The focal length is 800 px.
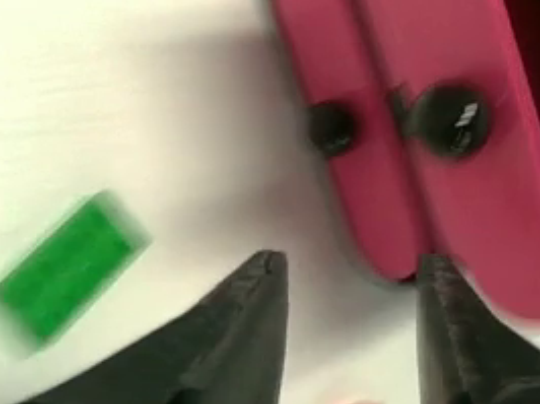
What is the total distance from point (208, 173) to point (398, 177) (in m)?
0.097

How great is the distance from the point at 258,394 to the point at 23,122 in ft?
0.825

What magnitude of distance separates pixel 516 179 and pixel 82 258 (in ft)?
0.598

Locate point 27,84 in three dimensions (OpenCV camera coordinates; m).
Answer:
(-0.100, -0.050, 0.349)

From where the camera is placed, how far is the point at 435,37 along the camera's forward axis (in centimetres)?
30.5

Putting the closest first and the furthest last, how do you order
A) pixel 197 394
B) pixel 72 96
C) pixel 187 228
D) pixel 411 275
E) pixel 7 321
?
pixel 197 394, pixel 7 321, pixel 72 96, pixel 187 228, pixel 411 275

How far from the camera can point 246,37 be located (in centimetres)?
42.7

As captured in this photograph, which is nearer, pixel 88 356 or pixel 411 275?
pixel 88 356

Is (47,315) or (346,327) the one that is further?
(346,327)

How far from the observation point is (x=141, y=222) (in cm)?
37.7

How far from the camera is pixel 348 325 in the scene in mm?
453

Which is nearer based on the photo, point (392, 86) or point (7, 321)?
point (7, 321)

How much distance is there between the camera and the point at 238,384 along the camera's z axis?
0.105m

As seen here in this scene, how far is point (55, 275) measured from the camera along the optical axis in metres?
0.340

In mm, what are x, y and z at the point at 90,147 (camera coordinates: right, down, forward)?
(-78, -24, 364)

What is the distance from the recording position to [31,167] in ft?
1.135

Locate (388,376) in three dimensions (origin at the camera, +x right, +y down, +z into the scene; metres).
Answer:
(0.071, 0.103, 0.470)

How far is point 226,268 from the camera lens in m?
0.404

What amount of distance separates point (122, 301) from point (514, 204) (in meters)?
0.177

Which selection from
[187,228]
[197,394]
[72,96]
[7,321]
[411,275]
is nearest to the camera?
[197,394]

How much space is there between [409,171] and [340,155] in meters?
0.039

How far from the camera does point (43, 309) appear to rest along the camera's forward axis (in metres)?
0.336

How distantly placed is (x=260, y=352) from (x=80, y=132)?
0.255 meters
